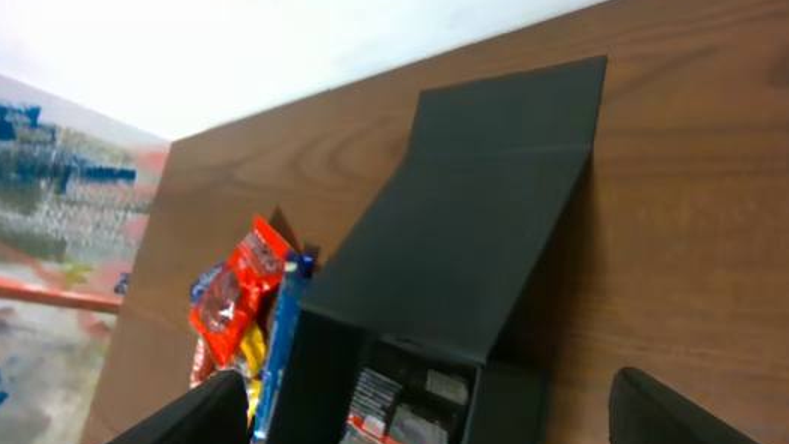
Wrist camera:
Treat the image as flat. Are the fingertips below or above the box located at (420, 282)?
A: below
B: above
A

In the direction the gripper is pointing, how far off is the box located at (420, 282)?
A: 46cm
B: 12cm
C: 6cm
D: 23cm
D

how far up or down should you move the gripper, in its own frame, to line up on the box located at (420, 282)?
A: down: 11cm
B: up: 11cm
A

